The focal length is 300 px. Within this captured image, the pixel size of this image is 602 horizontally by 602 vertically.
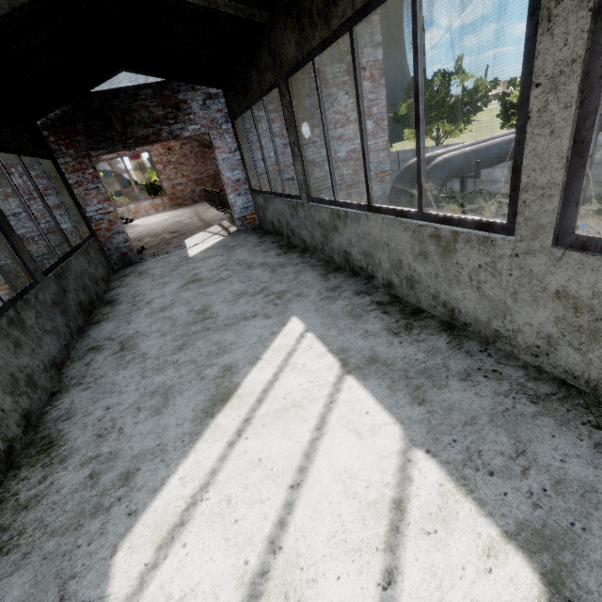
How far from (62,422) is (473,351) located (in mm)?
3264

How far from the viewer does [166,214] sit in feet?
46.3

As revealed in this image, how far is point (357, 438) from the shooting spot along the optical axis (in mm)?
1757

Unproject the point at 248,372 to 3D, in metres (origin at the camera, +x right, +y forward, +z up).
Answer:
(-0.43, 2.51, -0.60)

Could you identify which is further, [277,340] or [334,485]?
[277,340]

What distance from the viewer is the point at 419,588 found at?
115cm

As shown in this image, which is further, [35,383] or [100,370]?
[100,370]

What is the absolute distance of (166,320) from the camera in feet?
12.4

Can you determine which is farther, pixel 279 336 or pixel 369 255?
pixel 369 255

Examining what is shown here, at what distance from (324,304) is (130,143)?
5.58 meters

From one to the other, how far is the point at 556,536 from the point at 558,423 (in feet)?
1.95

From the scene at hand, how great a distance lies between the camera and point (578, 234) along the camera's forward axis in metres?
1.50

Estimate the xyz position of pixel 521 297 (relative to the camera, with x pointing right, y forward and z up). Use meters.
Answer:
(1.37, 1.87, 0.02)

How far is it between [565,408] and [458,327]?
90 cm

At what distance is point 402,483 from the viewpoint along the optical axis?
149 centimetres

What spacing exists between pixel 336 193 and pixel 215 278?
7.59 feet

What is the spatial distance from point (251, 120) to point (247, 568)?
7.54m

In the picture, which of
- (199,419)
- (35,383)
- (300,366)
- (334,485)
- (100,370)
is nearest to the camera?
(334,485)

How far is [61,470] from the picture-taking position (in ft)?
6.61

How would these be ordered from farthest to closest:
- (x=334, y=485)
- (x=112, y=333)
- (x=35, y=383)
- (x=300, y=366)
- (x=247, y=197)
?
1. (x=247, y=197)
2. (x=112, y=333)
3. (x=35, y=383)
4. (x=300, y=366)
5. (x=334, y=485)

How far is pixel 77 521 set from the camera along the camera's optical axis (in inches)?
65.9

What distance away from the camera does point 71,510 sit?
1744 millimetres

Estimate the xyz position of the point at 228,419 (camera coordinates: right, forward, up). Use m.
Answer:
(-0.51, 2.11, -0.83)
